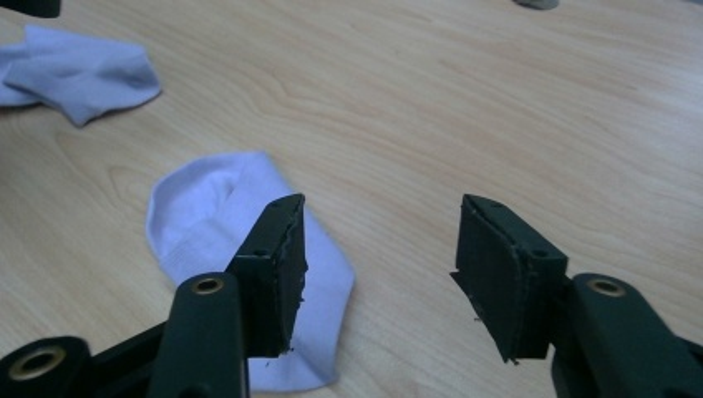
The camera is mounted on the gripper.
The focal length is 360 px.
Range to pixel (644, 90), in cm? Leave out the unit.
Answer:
27.5
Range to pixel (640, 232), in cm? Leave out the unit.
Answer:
20.1
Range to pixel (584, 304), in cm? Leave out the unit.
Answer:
6.1
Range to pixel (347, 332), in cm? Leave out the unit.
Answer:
16.7
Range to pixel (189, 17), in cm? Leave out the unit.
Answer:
32.9
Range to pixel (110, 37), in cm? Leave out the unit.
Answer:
30.9
